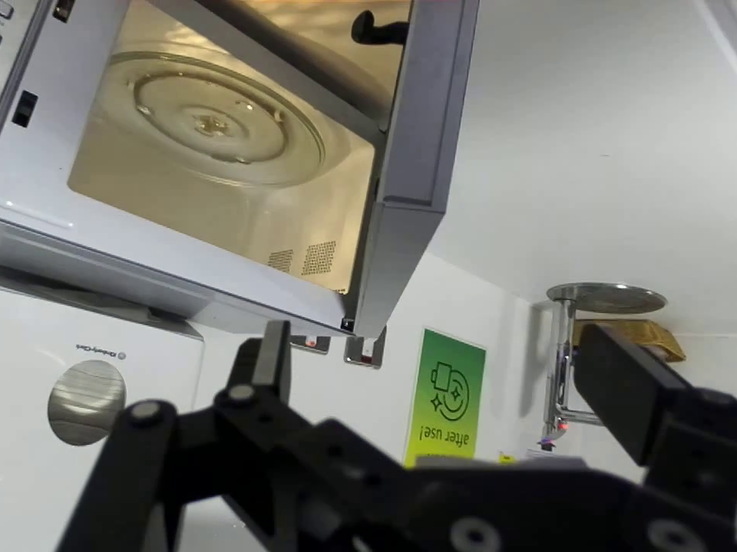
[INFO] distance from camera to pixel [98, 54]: 39.4 centimetres.
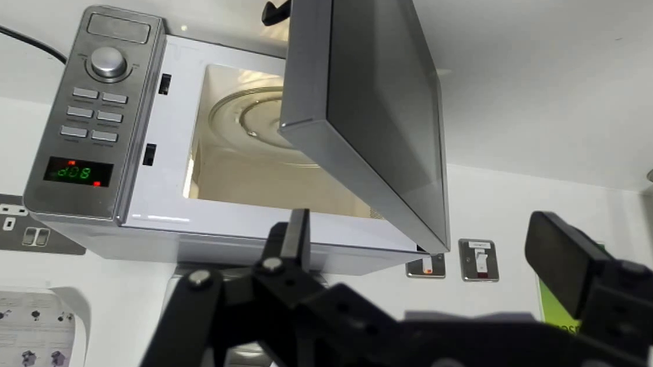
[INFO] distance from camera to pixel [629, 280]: 10.6 centimetres.
